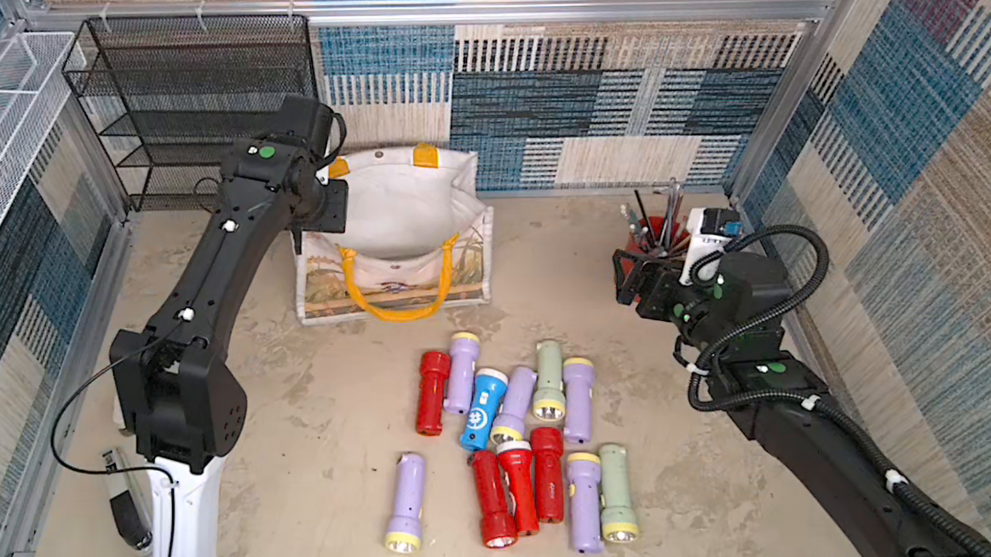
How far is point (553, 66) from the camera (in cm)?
107.4
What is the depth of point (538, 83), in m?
1.092
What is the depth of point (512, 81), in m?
1.091
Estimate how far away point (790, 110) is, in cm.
109.5
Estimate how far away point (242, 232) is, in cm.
60.2
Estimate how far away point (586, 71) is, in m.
1.076
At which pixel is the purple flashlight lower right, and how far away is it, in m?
(585, 479), 0.862 m
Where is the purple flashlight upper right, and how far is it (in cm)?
(579, 372), 95.3 cm
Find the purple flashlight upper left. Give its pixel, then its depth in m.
(463, 346), 0.989 m
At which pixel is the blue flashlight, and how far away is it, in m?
(487, 399), 0.926 m
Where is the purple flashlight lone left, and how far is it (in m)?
(410, 463), 0.878 m
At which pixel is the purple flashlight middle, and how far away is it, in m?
(509, 424), 0.902 m
